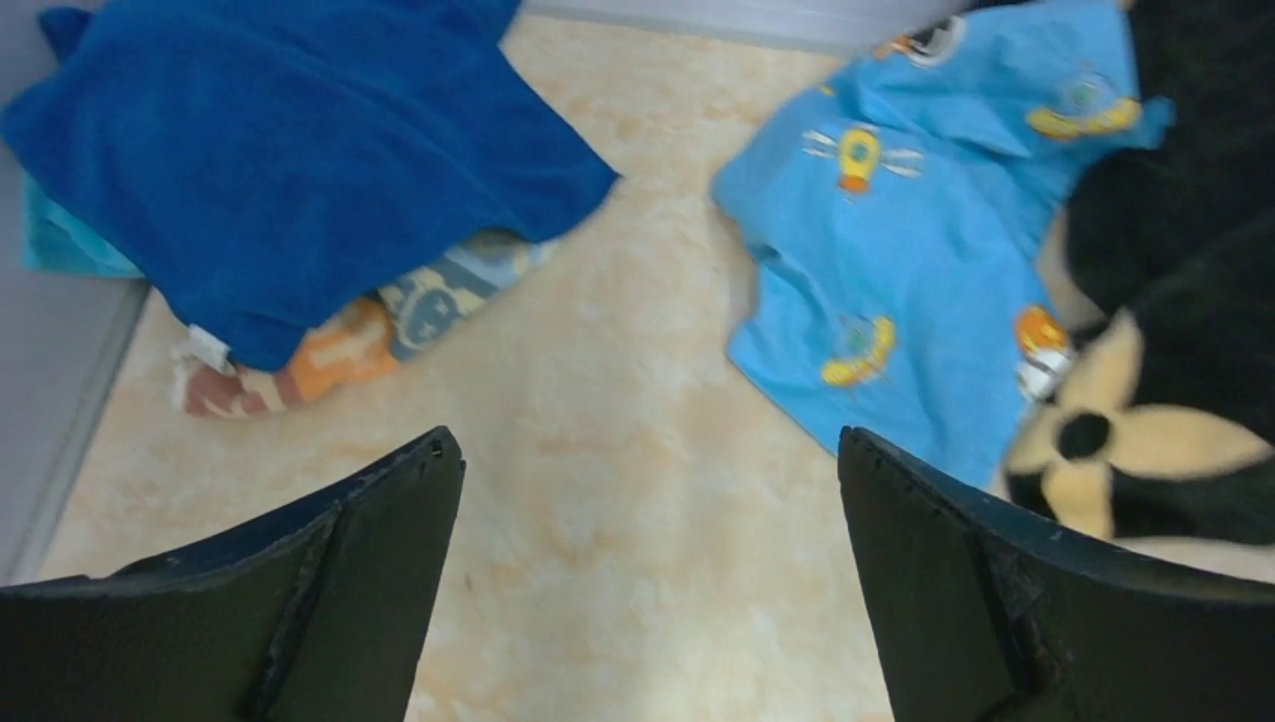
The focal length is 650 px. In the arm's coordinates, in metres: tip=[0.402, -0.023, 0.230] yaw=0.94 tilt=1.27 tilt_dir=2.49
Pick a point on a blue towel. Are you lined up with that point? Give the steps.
Blue towel: at (892, 191)
Spot straight below the gripper: (626, 553)
Error right in the picture ≈ 0.151 m
Error up in the picture ≈ 0.198 m
Picture right, in the arm's axes = (cos(yaw), sin(yaw)) = (cos(0.94), sin(0.94)) = (0.590, 0.808)
Picture up, in the arm's axes = (-sin(yaw), cos(yaw)) = (-0.808, 0.590)
Move = error right × picture right + error up × picture up = 0.151 × (0.590, 0.808) + 0.198 × (-0.808, 0.590) = (-0.071, 0.239) m
Goal = tip + move = (0.402, -0.023) + (-0.071, 0.239) = (0.331, 0.216) m
Length of the move = √((-0.071)² + 0.239²) = 0.249 m
Lined up (within 0.02 m)? 0.249 ≥ 0.02, so no
